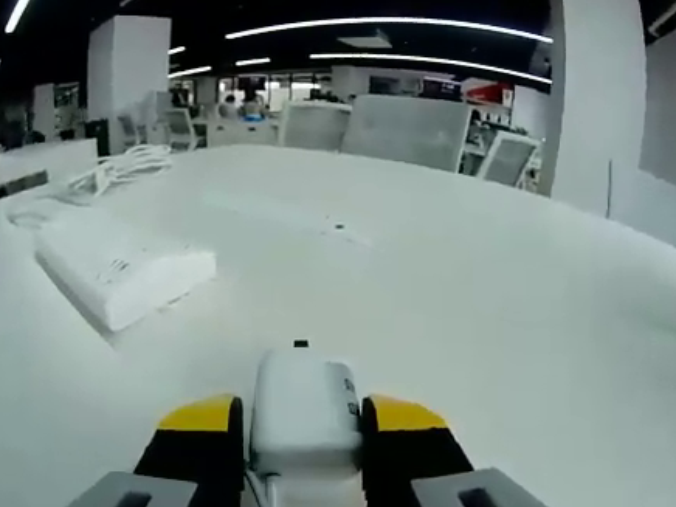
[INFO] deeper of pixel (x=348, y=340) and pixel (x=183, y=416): pixel (x=348, y=340)
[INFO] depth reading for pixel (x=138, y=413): 12 cm
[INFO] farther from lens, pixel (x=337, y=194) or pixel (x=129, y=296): pixel (x=337, y=194)
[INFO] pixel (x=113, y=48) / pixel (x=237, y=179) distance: 455 cm
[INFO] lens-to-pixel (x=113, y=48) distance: 300 cm
